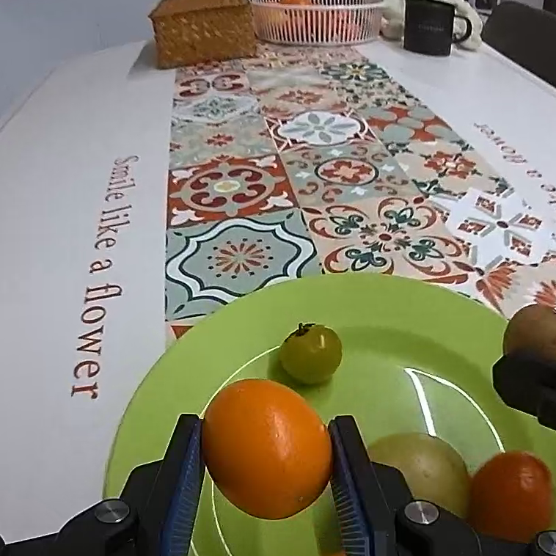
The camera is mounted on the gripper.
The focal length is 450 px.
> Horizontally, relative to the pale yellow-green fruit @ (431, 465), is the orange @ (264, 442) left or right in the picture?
left
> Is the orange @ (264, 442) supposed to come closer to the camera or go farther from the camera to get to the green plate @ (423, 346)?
farther
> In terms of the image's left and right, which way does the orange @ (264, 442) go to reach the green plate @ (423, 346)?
right
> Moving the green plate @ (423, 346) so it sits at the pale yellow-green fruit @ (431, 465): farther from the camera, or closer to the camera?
closer
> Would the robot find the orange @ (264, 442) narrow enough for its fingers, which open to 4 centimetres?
yes
